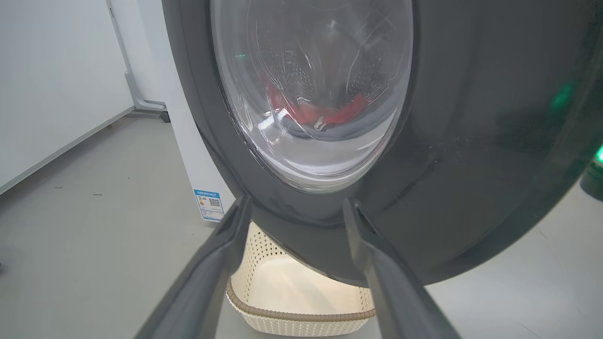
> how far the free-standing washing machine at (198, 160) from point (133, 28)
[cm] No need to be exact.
83cm.
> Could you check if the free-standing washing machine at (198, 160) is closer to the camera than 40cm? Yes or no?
No.
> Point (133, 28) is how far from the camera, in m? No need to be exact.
0.89m.
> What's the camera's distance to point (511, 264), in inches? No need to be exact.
24in.
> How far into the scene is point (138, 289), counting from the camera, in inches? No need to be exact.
19in.
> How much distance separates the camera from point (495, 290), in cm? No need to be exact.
54cm.
